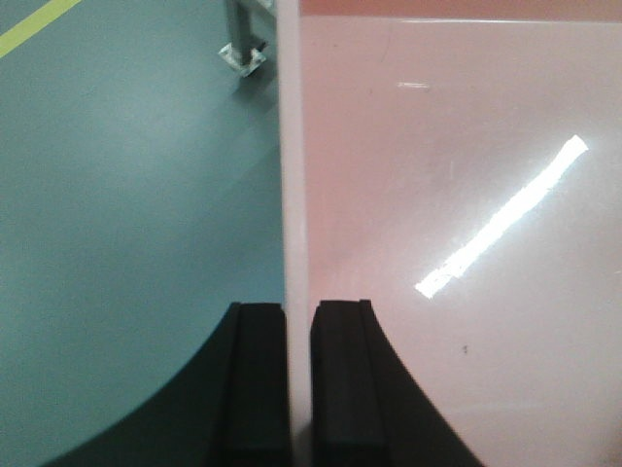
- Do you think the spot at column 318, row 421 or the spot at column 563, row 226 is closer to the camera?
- The spot at column 318, row 421.
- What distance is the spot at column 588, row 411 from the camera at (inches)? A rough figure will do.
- 7 in.
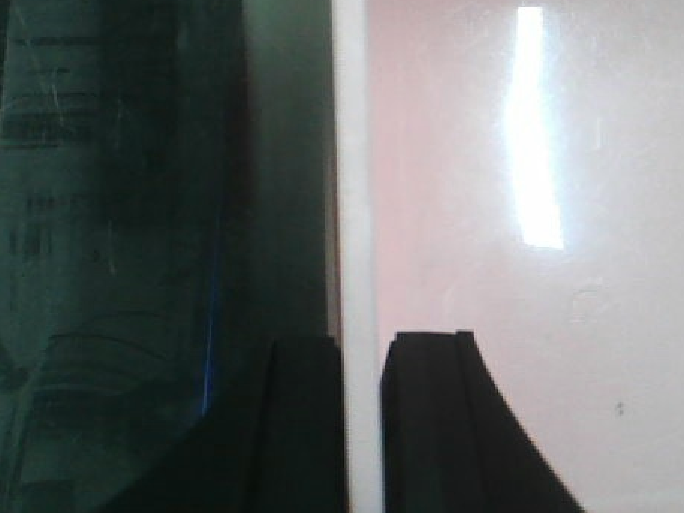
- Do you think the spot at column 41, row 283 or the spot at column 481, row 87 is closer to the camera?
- The spot at column 481, row 87.
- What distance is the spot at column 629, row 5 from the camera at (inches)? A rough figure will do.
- 8 in.
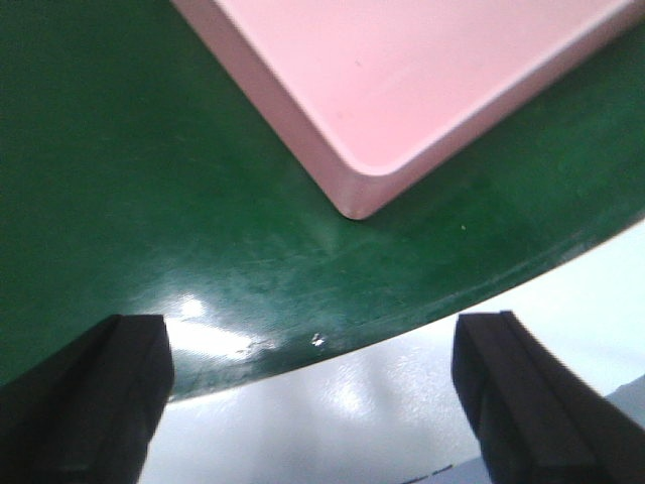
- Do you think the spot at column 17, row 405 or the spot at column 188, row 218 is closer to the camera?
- The spot at column 17, row 405.
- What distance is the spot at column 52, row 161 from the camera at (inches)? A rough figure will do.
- 12 in.
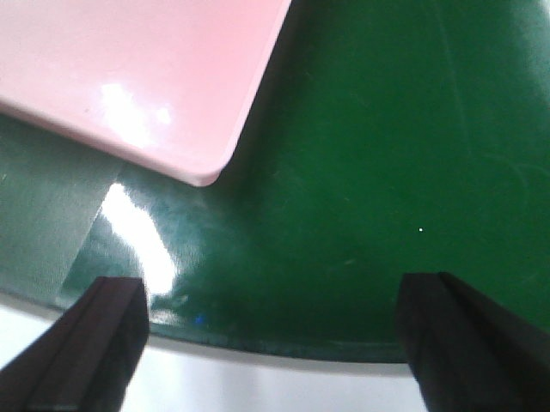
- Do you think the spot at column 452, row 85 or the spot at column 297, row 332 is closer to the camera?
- The spot at column 297, row 332.
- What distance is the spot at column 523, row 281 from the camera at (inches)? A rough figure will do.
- 12 in.
